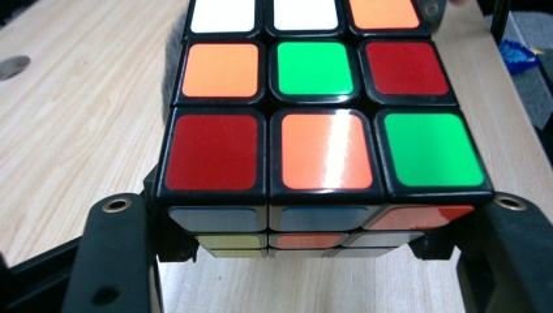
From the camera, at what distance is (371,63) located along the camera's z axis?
7.0 centimetres

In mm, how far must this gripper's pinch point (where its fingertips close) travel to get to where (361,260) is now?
85

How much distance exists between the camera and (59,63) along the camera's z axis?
32.3 centimetres

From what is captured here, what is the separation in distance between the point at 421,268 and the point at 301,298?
6.8cm

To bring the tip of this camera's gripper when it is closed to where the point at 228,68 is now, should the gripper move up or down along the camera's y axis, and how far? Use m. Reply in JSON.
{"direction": "up", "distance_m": 0.024}

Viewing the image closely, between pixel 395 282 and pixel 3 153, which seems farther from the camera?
pixel 3 153

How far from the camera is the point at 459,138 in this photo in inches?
2.43

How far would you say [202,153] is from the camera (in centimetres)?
6.1

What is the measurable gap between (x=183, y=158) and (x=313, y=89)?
0.111ft

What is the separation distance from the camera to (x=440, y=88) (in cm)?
6.8

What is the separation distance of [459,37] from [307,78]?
0.28 m

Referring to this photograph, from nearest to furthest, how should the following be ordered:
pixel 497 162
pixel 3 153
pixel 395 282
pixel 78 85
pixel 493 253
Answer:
pixel 493 253
pixel 395 282
pixel 497 162
pixel 3 153
pixel 78 85

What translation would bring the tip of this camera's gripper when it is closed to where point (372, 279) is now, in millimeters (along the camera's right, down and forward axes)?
(43, 66, 43)

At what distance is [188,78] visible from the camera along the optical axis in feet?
0.23

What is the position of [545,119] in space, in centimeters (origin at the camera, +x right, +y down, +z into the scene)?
(98.5, -13.7, 102.9)

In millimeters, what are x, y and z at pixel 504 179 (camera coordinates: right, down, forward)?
(146, 15, 180)

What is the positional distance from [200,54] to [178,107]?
0.02m

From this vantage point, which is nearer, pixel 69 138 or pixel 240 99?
pixel 240 99

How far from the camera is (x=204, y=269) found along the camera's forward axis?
16.8 cm

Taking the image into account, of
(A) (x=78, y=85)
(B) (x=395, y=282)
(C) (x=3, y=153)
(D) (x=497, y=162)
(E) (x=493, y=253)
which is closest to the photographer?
(E) (x=493, y=253)

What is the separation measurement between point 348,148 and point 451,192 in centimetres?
2.3

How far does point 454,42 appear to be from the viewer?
0.27 metres

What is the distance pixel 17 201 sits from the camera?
0.21m

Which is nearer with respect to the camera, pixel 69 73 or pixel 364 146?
pixel 364 146

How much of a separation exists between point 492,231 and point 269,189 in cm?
4.8

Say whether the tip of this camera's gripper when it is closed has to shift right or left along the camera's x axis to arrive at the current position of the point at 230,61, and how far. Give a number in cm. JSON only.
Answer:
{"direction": "left", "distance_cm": 2.2}

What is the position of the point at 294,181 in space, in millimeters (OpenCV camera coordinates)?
(4, 5, 57)
